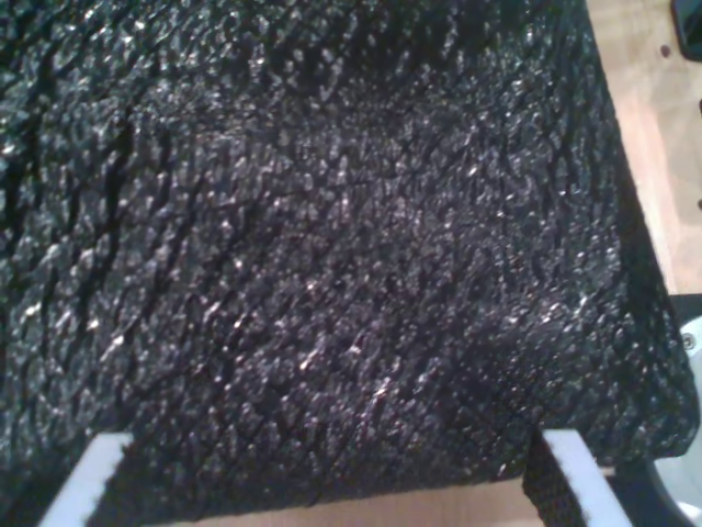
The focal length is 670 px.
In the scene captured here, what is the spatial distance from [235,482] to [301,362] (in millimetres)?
42

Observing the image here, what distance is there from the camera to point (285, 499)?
212mm

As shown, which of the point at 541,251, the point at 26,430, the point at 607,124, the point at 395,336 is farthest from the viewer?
the point at 607,124

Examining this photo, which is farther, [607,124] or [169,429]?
[607,124]

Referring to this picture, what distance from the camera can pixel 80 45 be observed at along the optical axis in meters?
0.24

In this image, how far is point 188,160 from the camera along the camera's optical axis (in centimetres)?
23.2

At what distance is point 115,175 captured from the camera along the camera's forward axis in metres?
0.23

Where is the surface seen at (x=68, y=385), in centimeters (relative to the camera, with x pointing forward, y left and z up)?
(20.2, 8.5, -3.5)

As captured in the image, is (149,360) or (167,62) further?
(167,62)

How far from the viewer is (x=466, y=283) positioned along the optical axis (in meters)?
0.24

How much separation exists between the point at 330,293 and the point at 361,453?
5.4 cm

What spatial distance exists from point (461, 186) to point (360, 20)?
81 mm

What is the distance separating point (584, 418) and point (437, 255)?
7.8 cm

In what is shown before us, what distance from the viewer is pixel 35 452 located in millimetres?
196

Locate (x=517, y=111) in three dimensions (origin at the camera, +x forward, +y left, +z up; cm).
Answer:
(27.5, -6.7, 6.4)

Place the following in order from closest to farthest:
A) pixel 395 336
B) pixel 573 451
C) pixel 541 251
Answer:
pixel 573 451, pixel 395 336, pixel 541 251

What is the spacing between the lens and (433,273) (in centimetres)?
24.0

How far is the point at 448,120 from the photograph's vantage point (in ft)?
0.87

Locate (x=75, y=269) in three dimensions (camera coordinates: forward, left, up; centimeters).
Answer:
(21.2, 8.7, 0.0)

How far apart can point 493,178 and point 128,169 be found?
134 millimetres

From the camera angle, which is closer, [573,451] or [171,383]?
[573,451]

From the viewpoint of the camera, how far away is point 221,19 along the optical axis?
0.843 ft

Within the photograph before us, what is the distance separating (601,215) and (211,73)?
16.0 cm
